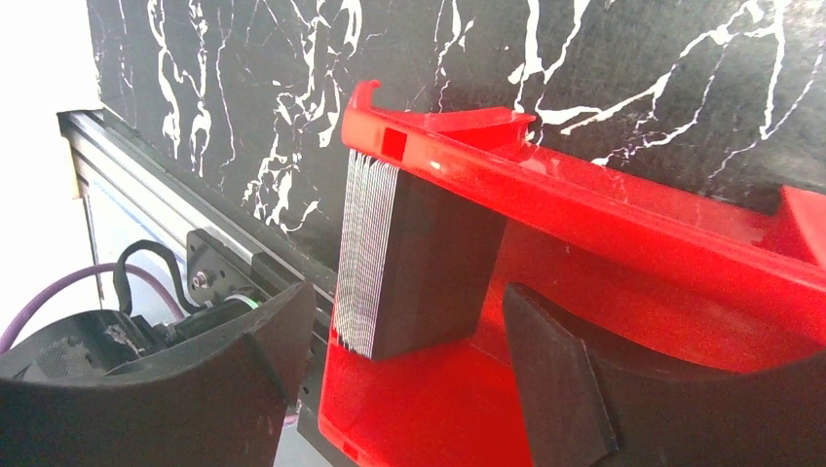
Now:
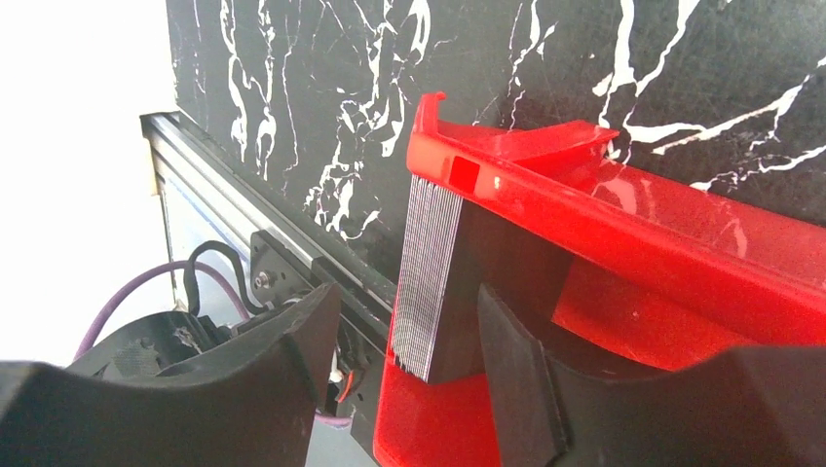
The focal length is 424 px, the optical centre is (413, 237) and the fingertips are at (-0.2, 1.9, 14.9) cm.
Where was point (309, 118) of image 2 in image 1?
[245, 111]
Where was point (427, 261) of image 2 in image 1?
[365, 239]
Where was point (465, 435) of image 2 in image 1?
[408, 409]
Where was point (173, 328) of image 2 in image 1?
[104, 326]
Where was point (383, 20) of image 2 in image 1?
[316, 14]
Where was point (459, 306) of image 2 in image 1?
[398, 282]
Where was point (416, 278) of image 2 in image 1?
[356, 258]
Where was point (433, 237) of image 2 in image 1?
[372, 215]
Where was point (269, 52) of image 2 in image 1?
[201, 45]
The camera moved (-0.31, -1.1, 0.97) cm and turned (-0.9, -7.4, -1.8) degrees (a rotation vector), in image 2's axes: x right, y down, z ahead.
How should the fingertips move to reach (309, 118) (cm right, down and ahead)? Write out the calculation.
Same point in image 1: (245, 111)
Lens distortion: small
With the camera's turn undone = (245, 111) rotated by (0.9, 7.4, 1.8) degrees = (309, 105)
Parallax in y = 105 - 118 = -13 px
Pixels from centre = 105 - 237 = -132 px
Depth = (focal length * move down - pixels from centre * move ahead) / parallax = (424 * (-1.1) - (-132) * 0.97) / (-13) = (-466.4 - (-128.04)) / (-13) = -338.36 / (-13) = 26.0 cm
Right of the camera = (x - centre x) * depth / focal length = (309 - 413) * 26.0 / 424 = -6.4 cm
Down from the camera = (y - centre y) * depth / focal length = (118 - 237) * 26.0 / 424 = -7.3 cm
From the fingertips = (right, down, depth) - fingertips = (-6.4, -7.3, 26.0) - (-0.2, 1.9, 14.9) = (-6.2, -9.2, 11.1) cm
Between the fingers? no
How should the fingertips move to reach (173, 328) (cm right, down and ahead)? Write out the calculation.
Same point in image 1: (104, 326)
Lens distortion: small
With the camera's turn undone = (104, 326) rotated by (0.9, 7.4, 1.8) degrees = (179, 304)
Parallax in y = 304 - 328 = -24 px
Pixels from centre = 304 - 237 = 67 px
Depth = (focal length * move down - pixels from centre * move ahead) / parallax = (424 * (-1.1) - 67 * 0.97) / (-24) = (-466.4 - 64.99) / (-24) = -531.39 / (-24) = 22.1 cm
Right of the camera = (x - centre x) * depth / focal length = (173 - 413) * 22.1 / 424 = -12.5 cm
Down from the camera = (y - centre y) * depth / focal length = (328 - 237) * 22.1 / 424 = 4.7 cm
From the fingertips = (right, down, depth) - fingertips = (-12.5, 4.7, 22.1) - (-0.2, 1.9, 14.9) = (-12.3, 2.8, 7.2) cm
Between the fingers? no
